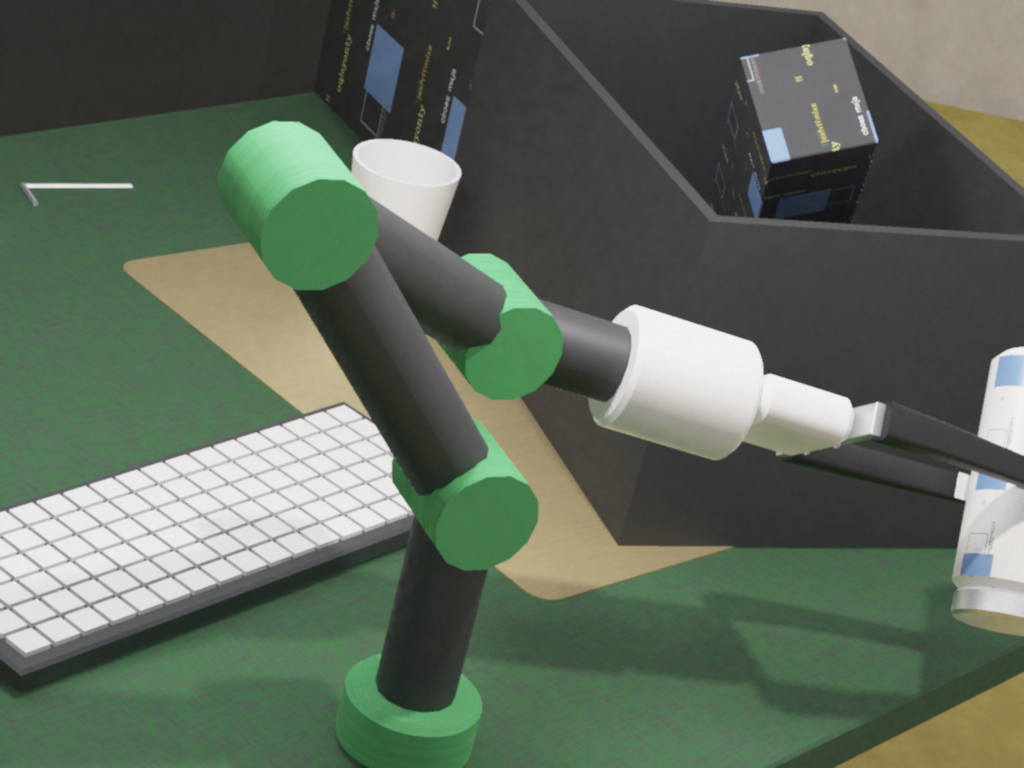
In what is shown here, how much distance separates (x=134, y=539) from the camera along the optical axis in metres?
1.358

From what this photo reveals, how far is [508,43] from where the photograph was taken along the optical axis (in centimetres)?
168.3

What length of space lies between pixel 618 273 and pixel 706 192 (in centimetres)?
35.1

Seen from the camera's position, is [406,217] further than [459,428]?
Yes

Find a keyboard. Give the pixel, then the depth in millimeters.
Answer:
[190, 539], 1367 millimeters

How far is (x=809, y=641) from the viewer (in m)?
1.453

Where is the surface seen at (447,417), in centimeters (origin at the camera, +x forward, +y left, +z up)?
(115.4, 3.0, -1.6)

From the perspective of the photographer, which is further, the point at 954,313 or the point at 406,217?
the point at 406,217

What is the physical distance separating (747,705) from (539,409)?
12.20 inches

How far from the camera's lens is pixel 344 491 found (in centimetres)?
145.5

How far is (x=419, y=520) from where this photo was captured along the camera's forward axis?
119.3 centimetres

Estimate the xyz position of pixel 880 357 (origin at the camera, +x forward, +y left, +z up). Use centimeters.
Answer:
(149.3, -22.3, 1.6)

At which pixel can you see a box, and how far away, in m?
(796, 137), 1.505 m

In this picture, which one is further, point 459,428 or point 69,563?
point 69,563

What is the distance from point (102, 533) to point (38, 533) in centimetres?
3.5

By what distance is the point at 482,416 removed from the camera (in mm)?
1609

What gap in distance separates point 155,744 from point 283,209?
32.1 cm

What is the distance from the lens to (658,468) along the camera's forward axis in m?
1.480

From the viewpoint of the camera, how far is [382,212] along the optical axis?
111.8 cm
